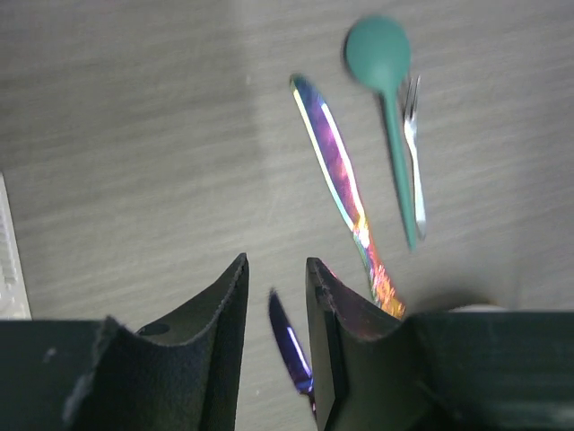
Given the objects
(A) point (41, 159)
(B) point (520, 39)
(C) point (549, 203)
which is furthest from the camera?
(C) point (549, 203)

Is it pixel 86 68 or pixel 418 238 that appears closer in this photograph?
pixel 86 68

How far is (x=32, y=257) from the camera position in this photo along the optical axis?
0.24 m

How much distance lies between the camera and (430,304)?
32.1 centimetres

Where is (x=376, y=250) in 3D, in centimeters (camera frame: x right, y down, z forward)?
(7.2, 2.7, 28.8)

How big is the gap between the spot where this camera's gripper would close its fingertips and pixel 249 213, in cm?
11.1

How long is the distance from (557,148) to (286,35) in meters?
0.24

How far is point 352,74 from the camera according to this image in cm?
23.3

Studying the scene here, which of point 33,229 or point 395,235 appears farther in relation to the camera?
point 395,235

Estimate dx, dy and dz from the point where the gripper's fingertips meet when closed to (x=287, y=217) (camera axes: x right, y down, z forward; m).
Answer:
(0.003, -0.018, 0.113)

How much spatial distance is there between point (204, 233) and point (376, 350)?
0.728 feet

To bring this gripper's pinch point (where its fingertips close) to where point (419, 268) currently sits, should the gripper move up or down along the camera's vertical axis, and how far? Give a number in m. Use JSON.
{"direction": "down", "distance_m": 0.026}

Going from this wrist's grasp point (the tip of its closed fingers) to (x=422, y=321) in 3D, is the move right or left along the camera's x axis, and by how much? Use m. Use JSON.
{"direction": "right", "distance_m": 0.017}

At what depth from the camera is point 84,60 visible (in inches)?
7.95

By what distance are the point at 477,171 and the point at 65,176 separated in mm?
298

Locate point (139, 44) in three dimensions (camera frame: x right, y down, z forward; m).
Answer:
(-0.087, -0.101, 0.204)

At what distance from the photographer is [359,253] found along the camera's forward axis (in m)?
0.29

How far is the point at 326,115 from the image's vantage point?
0.24m

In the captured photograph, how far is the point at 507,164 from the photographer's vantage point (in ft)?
0.92

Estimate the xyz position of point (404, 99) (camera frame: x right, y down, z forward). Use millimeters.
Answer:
(82, -83, 246)

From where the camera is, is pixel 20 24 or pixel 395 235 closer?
pixel 20 24

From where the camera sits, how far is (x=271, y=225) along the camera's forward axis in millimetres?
262

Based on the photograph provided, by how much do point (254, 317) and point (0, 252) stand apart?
178 mm

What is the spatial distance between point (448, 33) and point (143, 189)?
9.08 inches

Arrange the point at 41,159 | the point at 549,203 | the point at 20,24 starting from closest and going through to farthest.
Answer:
the point at 20,24 → the point at 41,159 → the point at 549,203

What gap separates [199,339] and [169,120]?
0.19 m

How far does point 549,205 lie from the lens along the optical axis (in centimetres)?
30.5
